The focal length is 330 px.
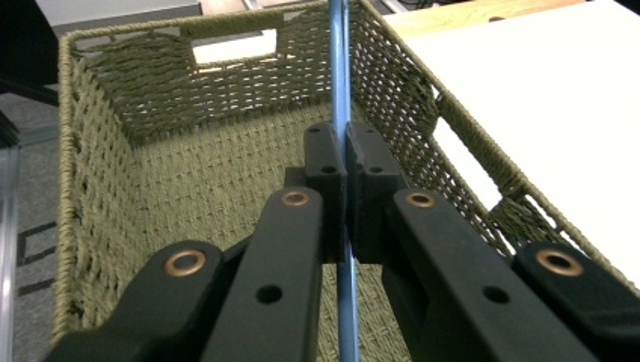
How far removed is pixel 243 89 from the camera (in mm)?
351

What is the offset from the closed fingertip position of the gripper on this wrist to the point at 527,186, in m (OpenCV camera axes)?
(0.121, 0.008, 0.090)

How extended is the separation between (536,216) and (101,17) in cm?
217.2

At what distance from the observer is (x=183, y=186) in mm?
309

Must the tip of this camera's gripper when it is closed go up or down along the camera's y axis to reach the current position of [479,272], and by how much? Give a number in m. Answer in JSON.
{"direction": "down", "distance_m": 0.021}

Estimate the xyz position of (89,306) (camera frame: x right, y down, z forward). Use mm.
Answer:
(-109, 60, 154)

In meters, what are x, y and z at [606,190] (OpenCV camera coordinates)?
(0.312, 0.010, 0.355)

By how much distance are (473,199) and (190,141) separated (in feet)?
0.897

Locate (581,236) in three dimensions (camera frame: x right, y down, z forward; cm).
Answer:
(14.7, 3.1, 18.3)

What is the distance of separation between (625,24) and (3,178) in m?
1.743

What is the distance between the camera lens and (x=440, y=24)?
0.551m

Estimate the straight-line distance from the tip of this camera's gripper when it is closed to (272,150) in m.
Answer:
0.244

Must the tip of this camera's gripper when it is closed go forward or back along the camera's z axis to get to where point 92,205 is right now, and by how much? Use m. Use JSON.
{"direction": "forward", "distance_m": 0.084}

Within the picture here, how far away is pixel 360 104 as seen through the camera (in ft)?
1.275

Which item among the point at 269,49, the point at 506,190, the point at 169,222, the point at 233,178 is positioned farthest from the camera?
the point at 269,49

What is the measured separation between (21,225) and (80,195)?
1.187m

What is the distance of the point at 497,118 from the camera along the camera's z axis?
0.407 meters

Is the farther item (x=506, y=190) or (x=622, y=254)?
(x=622, y=254)

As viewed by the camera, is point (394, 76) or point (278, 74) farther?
point (278, 74)

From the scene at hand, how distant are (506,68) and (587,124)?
0.422 ft

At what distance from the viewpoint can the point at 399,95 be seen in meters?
0.305

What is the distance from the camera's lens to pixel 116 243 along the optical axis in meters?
0.208

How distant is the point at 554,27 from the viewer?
1.819 ft

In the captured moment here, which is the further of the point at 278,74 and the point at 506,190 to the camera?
the point at 278,74

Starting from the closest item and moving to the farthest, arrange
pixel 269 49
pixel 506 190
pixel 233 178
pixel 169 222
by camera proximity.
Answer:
pixel 506 190, pixel 169 222, pixel 233 178, pixel 269 49

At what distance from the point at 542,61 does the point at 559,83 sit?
5.3 centimetres

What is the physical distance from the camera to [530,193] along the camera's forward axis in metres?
0.196
